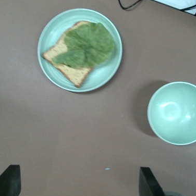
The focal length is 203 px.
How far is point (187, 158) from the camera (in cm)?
47.4
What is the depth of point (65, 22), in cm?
49.2
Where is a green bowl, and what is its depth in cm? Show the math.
Position in the image: (180, 113)
Edge pixels: (180, 82), (180, 145)
Size in pixels = 145 - 82 = 63 px
Actual size ≈ 13.7 cm
Depth = focal length · actual size / size in pixels = 203 · 13.7 / 63 = 44.1 cm
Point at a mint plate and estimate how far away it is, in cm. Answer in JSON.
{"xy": [49, 67], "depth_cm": 49.0}
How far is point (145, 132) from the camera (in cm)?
48.3
